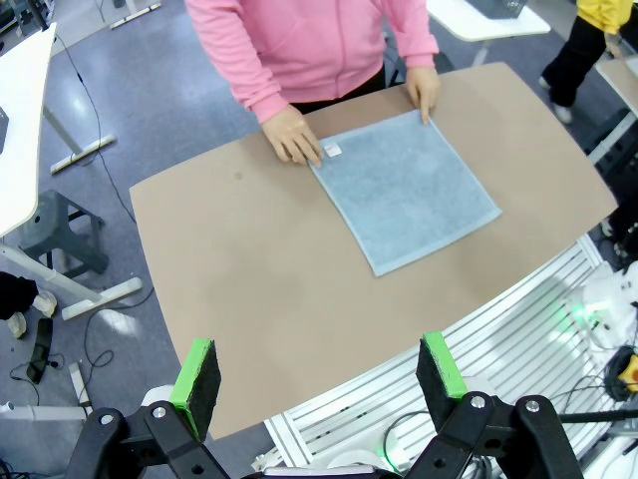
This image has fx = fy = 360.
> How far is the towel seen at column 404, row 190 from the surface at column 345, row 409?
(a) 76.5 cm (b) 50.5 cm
(b) 50.5 cm
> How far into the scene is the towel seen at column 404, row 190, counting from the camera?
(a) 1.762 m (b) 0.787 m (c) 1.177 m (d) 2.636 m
(b) 0.787 m
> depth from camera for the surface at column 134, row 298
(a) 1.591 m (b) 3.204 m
(a) 1.591 m
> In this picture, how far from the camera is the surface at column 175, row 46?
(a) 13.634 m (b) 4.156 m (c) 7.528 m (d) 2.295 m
(d) 2.295 m
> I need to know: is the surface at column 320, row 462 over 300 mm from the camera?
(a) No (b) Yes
(b) Yes
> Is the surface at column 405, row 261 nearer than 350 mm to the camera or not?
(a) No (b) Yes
(a) No
